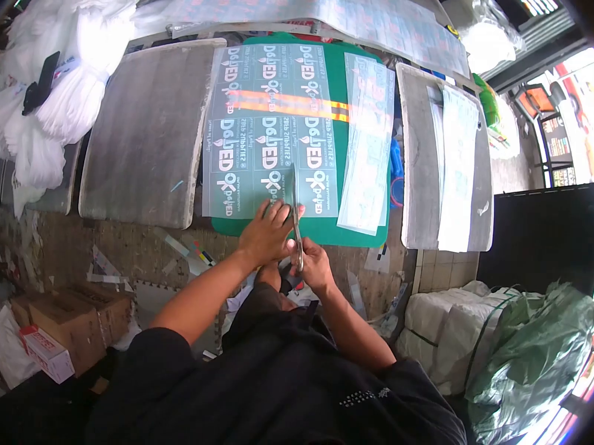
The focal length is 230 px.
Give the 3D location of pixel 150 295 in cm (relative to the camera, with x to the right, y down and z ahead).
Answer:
(-91.5, 46.6, 116.8)

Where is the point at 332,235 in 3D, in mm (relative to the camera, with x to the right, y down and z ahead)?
(78, 30, 508)

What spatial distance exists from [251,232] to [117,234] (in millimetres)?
1328

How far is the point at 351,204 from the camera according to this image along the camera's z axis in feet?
1.65

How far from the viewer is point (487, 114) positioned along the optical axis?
83.0 cm

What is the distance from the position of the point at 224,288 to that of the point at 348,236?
291mm

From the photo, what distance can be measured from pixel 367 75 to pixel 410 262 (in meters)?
1.25

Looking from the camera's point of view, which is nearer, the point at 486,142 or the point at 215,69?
the point at 215,69

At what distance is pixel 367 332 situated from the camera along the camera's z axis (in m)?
0.36

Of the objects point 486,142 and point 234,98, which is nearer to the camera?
point 234,98

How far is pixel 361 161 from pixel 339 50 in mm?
351

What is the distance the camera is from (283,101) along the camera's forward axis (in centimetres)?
48.7

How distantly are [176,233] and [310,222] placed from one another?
1.07m

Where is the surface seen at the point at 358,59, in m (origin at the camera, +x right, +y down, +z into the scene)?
(0.182, -0.462, 0.511)

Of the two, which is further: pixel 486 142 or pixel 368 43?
pixel 486 142

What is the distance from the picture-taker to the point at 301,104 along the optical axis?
491 millimetres

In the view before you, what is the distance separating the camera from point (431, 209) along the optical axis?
53.4cm

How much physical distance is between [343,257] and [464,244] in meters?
0.83

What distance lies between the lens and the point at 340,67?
1.653 feet

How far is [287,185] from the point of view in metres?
0.49

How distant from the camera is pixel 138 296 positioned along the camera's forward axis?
1.17m
